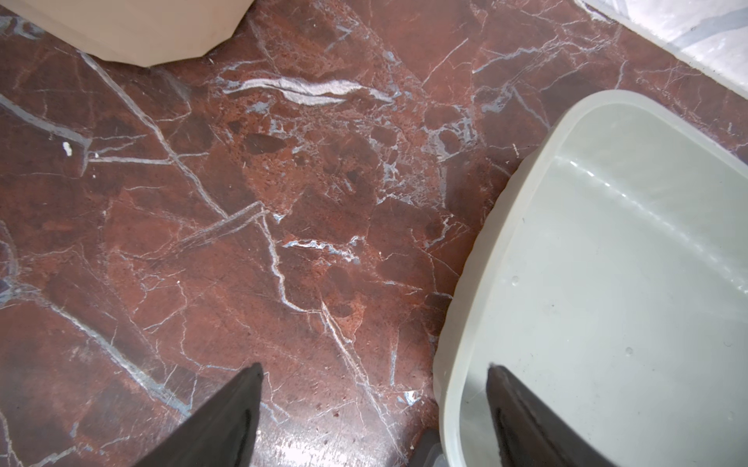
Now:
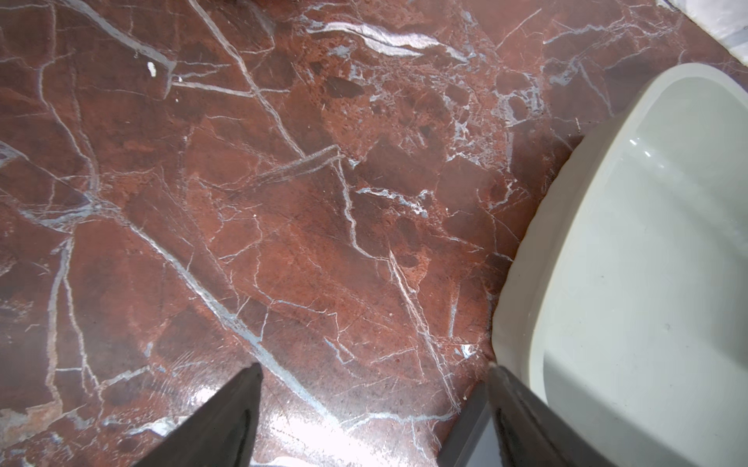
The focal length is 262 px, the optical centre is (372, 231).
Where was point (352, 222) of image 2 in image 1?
[280, 277]
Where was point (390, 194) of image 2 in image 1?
[319, 244]
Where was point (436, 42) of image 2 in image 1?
[358, 86]
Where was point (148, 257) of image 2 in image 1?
[71, 335]
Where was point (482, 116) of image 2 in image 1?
[412, 154]
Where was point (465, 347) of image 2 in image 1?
[409, 393]
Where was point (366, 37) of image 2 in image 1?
[285, 91]
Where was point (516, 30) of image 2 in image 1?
[442, 63]
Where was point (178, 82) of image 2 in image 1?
[94, 158]
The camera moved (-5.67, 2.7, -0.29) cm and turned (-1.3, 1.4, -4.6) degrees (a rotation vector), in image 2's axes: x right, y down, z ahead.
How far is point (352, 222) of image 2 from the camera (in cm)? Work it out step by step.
Match in image 1: (280, 277)
Lens distortion: small
Without the rotation = (280, 277) rotated by (1.3, -1.4, 4.6) degrees = (270, 263)
Disparity in x = 270 - 352 = -82 px
Pixels from centre = 270 - 372 = -102 px
Depth = (focal length * move right - pixels from centre * move ahead) / disparity = (262 * (-5.67) - (-102) * (-0.29)) / (-82) = (-1485.54 - 29.58) / (-82) = -1515.12 / (-82) = 18.5 cm
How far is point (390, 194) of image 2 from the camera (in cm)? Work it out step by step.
Match in image 1: (319, 244)
Lens distortion: small
Without the rotation = (319, 244) rotated by (1.3, -1.4, 4.6) degrees = (312, 234)
Disparity in x = 312 - 390 = -78 px
Pixels from centre = 312 - 372 = -60 px
Depth = (focal length * move right - pixels from centre * move ahead) / disparity = (262 * (-5.67) - (-60) * (-0.29)) / (-78) = (-1485.54 - 17.4) / (-78) = -1502.94 / (-78) = 19.3 cm
